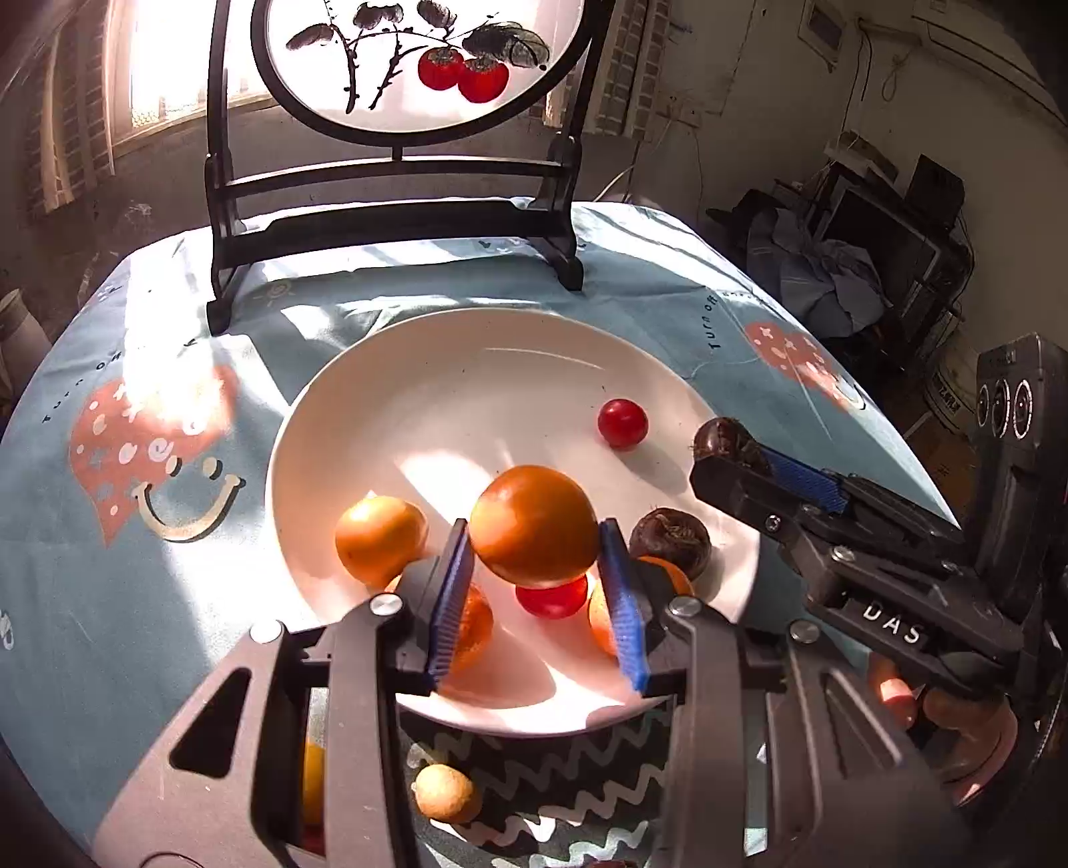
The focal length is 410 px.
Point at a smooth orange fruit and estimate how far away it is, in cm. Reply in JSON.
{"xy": [535, 511], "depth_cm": 11.1}
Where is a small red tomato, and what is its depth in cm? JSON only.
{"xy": [623, 422], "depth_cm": 23.7}
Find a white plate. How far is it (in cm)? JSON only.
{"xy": [468, 374], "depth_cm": 26.5}
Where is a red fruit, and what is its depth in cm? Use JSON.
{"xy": [553, 598], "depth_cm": 15.8}
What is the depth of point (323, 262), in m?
0.353
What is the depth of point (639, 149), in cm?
92.3
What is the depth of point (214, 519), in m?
0.169
